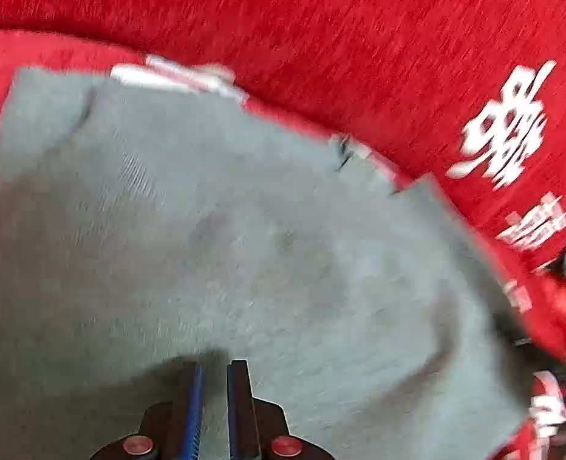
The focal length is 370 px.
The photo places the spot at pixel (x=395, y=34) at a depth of 0.30 m.
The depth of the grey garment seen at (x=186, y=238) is 0.17 m.
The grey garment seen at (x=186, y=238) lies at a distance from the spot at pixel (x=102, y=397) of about 0.08 m.
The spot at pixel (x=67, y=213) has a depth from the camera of 0.14 m.
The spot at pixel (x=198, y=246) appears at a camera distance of 0.17 m.
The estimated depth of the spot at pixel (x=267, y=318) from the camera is 0.16 m.
